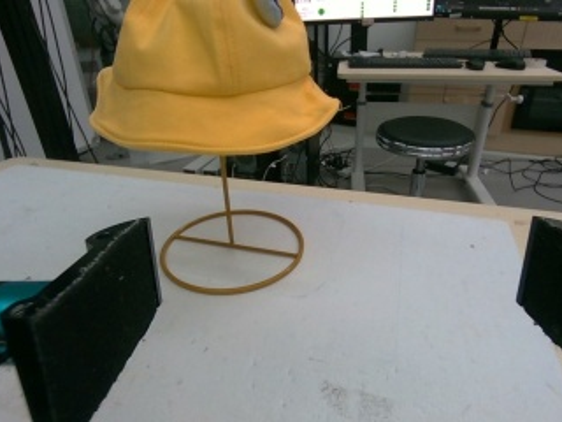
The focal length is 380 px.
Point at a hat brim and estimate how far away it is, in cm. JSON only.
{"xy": [155, 120], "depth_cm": 26.7}
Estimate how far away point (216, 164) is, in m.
1.925
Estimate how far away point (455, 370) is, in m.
0.285
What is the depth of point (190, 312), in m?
0.343
